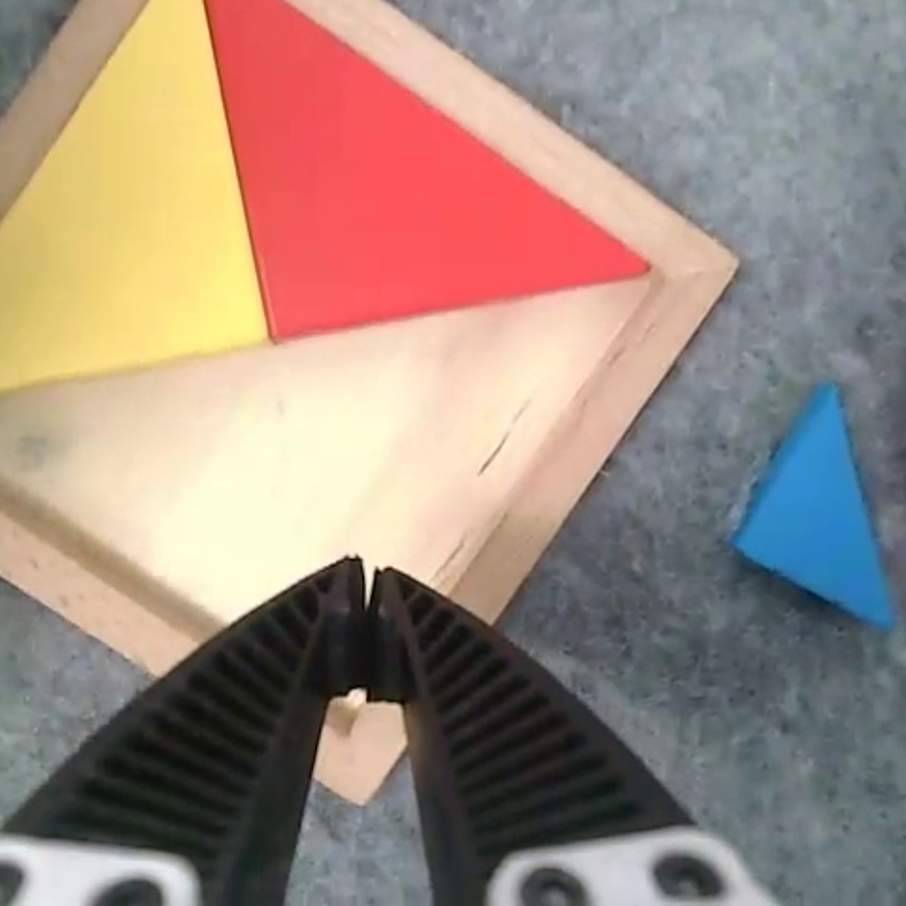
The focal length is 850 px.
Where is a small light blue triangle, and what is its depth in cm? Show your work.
Pixel: (818, 499)
Endpoints: (735, 535), (867, 502)
Span in pixels = sqrt((867 - 735)^2 + (535 - 502)^2) = 136 px
True span: about 2.5 cm
Depth = focal length * true span / span in pixels = 850 * 2.5 / 136 = 15.6 cm
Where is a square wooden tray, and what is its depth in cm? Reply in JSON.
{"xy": [601, 404], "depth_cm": 15.3}
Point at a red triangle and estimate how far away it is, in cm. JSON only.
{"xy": [376, 189], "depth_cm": 15.0}
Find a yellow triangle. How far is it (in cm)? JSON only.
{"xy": [112, 248], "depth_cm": 14.8}
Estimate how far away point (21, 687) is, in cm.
16.1
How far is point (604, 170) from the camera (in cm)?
15.2
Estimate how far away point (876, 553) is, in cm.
15.8
